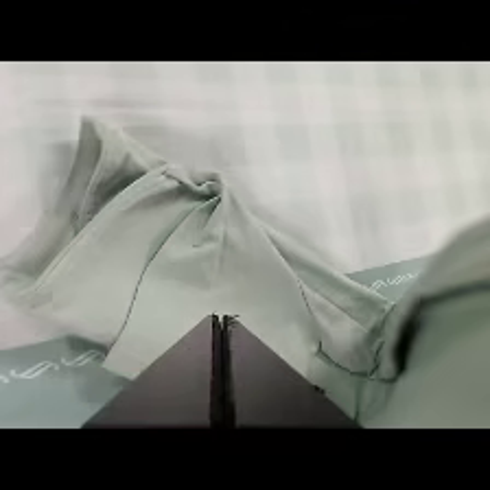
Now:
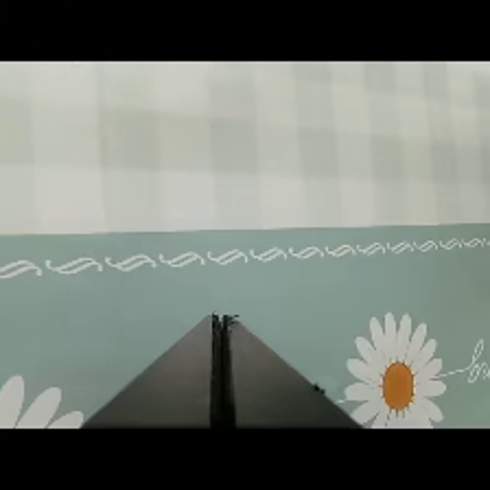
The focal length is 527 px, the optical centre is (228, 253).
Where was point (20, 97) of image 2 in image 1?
out of view
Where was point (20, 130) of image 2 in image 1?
out of view
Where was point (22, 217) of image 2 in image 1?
out of view
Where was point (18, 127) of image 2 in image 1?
out of view
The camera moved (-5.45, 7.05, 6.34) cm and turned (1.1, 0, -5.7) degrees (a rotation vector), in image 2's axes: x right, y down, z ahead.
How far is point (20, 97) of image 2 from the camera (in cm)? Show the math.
In image 1: out of view, so can't triangulate
Depth by eye ~ 29.3 cm
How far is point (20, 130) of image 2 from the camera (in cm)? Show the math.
In image 1: out of view, so can't triangulate
Depth by eye ~ 29.2 cm
